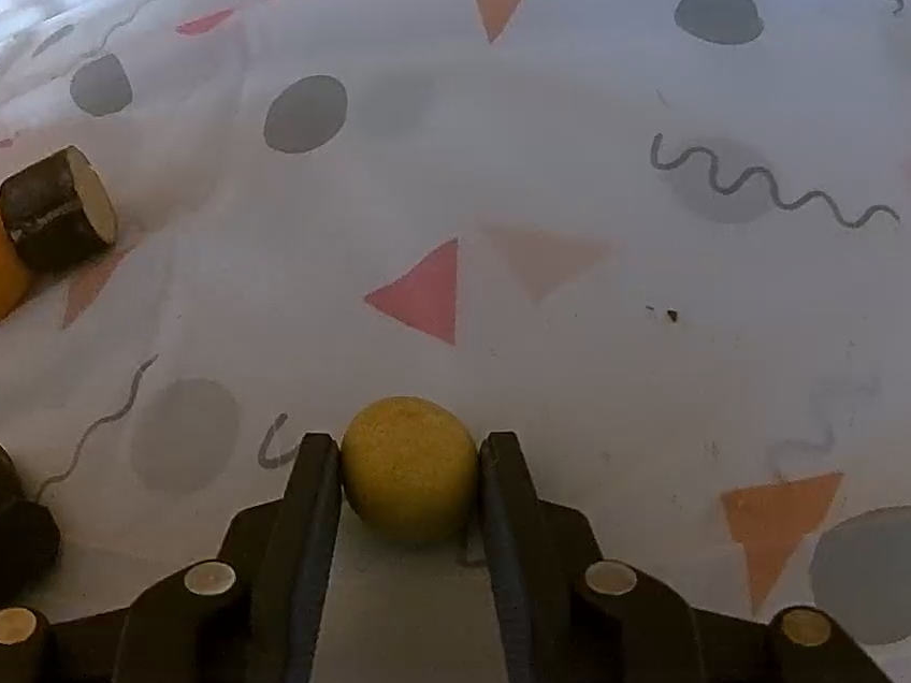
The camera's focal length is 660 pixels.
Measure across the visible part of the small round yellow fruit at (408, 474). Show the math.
True size: about 2.8 cm
Edge pixels: (408, 396), (408, 547)
Size in pixels = 547 - 396 = 151 px
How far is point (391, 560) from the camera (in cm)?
11.7
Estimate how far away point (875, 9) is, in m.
0.169
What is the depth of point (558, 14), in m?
0.198
